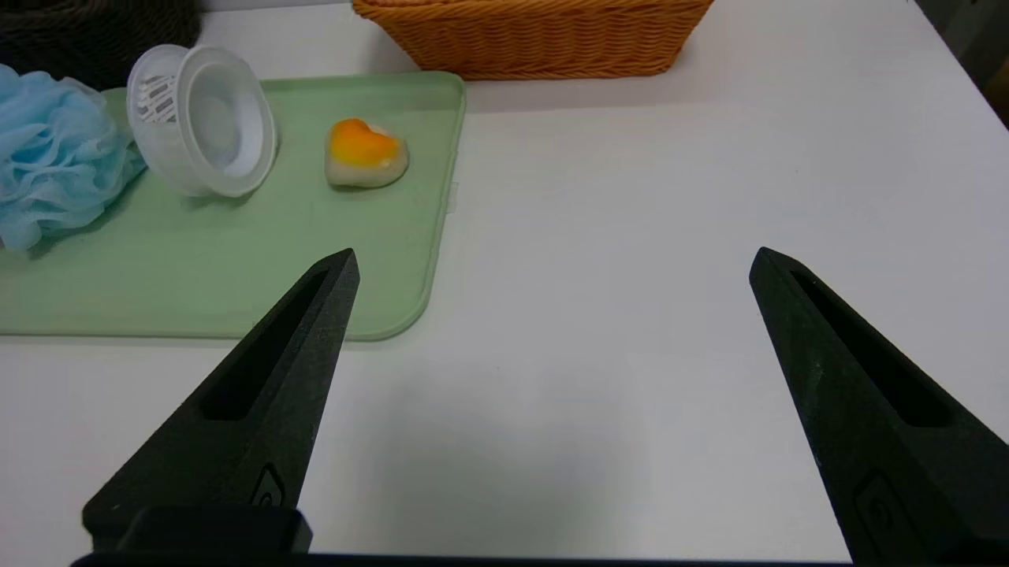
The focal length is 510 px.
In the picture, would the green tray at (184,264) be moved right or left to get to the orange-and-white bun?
right
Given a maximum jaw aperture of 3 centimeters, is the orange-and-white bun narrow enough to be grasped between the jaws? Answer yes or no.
no
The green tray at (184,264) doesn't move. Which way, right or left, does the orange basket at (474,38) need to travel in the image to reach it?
left
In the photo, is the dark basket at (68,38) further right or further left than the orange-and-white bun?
left
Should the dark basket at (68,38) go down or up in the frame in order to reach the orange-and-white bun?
down
